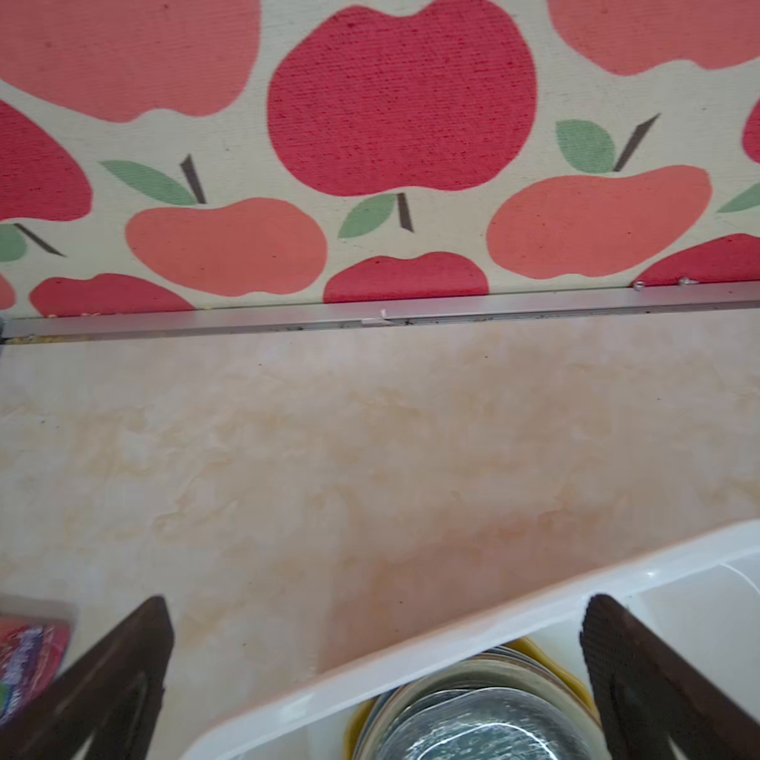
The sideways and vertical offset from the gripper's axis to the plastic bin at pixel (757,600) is 8.1 inches to the right and 4.7 inches down.
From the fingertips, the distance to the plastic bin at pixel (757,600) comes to 10.0 inches.
